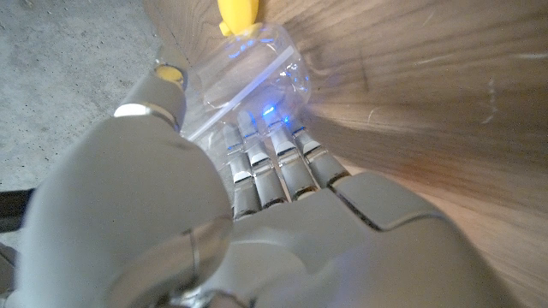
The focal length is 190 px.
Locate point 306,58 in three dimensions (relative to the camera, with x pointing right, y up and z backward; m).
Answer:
(0.029, 0.074, -0.155)

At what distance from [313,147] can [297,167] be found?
1.6 centimetres

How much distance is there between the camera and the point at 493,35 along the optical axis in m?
0.07

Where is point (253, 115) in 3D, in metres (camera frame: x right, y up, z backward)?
(-0.011, 0.025, -0.122)

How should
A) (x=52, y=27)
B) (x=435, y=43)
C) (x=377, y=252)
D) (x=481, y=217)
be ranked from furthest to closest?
(x=52, y=27) > (x=481, y=217) > (x=435, y=43) > (x=377, y=252)

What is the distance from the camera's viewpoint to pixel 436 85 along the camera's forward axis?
0.305 ft

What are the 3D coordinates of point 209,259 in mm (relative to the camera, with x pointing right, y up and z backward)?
(-17, -26, -53)

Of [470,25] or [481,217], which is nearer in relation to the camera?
[470,25]

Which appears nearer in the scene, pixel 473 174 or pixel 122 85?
pixel 473 174

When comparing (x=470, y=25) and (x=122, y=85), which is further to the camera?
(x=122, y=85)

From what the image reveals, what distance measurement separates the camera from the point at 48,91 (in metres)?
0.59

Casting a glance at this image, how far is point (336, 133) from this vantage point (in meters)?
0.18

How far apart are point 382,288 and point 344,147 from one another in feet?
0.47

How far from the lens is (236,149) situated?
0.12 meters

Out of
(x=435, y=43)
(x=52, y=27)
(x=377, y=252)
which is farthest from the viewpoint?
(x=52, y=27)

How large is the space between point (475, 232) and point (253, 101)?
0.16 m

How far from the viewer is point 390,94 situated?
0.376ft

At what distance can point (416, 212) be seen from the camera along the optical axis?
0.06 meters

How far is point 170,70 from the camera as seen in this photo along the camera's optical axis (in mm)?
92

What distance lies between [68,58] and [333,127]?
851 mm

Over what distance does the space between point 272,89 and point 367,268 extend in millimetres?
99

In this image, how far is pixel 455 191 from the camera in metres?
0.12

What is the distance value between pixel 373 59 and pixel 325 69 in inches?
1.54
